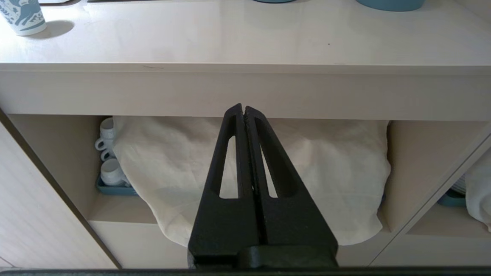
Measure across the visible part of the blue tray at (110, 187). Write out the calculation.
Real size ≈ 11.2 cm
Edges: (96, 182), (133, 195)
Size in pixels = √((133 − 96)² + (195 − 182)²) = 39 px
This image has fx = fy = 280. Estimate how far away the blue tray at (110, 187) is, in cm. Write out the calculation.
Depth = focal length × real size / size in pixels = 280 × 11.2 / 39 = 80.4 cm
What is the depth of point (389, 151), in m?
0.71
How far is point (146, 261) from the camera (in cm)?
91.2
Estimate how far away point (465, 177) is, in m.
0.67
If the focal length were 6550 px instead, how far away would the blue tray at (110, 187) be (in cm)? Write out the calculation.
Depth = focal length × real size / size in pixels = 6550 × 11.2 / 39 = 1881.0 cm
